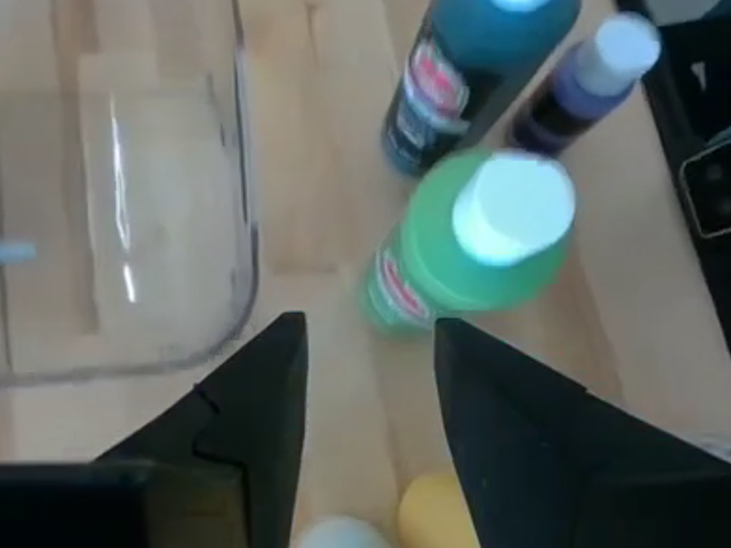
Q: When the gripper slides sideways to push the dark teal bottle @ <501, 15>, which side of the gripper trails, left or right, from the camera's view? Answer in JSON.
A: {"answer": "left"}
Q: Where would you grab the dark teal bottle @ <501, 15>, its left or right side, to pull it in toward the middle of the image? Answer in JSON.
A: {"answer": "left"}
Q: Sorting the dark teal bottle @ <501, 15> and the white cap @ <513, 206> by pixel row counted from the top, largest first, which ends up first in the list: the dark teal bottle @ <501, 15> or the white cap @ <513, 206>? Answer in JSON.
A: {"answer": "the white cap"}
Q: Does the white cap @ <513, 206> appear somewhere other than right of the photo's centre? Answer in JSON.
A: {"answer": "no"}
